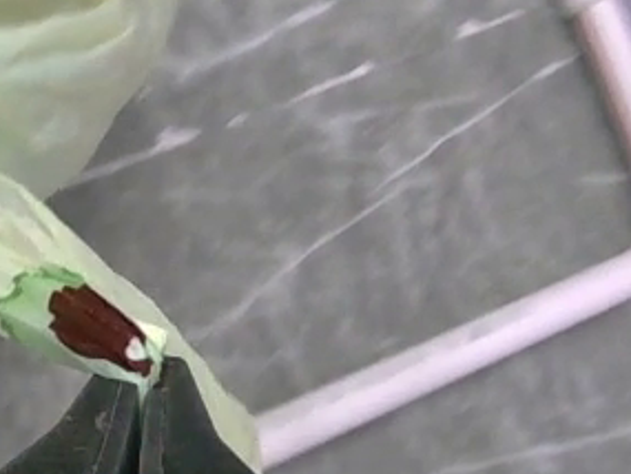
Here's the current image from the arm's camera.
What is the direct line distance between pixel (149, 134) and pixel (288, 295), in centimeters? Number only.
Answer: 11.0
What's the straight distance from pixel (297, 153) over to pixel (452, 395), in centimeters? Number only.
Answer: 15.5
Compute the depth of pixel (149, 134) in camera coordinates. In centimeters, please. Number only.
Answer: 47.8
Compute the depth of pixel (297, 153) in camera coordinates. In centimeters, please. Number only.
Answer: 51.3
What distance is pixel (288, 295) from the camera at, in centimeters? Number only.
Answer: 50.0
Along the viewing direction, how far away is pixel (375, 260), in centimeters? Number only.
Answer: 52.5
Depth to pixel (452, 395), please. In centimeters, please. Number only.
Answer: 53.4
